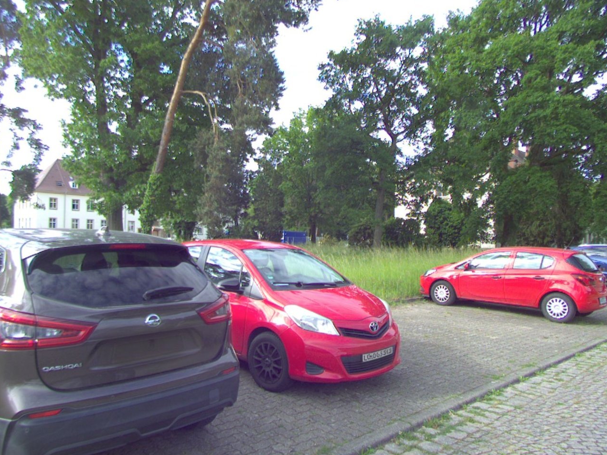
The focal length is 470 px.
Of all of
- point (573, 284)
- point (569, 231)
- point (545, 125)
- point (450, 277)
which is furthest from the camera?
point (569, 231)

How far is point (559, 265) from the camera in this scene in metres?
10.2

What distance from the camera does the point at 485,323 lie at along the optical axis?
9.37 metres

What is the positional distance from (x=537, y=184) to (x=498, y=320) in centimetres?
2947

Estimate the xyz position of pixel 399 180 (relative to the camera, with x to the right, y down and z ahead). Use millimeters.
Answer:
(7077, -3371, 36473)

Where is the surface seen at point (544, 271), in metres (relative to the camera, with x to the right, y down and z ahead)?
(4.99, 0.90, 10.34)

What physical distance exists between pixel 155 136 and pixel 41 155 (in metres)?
18.9

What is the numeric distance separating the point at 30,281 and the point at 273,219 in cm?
5379

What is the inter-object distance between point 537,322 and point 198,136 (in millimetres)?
21388

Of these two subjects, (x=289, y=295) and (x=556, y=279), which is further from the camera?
(x=556, y=279)

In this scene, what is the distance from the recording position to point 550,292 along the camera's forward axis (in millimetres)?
10424

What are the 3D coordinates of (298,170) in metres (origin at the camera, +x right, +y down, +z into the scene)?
(-0.70, -6.13, 53.07)

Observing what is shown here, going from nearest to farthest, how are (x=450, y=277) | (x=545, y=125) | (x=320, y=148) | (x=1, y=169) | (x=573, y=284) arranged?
(x=573, y=284)
(x=450, y=277)
(x=320, y=148)
(x=545, y=125)
(x=1, y=169)

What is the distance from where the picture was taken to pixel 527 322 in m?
9.63

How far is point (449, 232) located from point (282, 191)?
2082 centimetres

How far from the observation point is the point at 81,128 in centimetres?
2875

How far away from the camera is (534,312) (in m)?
11.1

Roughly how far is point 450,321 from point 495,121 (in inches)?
1569

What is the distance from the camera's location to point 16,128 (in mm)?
40475

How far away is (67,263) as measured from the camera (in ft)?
9.96

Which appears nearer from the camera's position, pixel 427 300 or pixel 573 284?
pixel 573 284

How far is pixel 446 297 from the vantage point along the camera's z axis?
11.8 meters
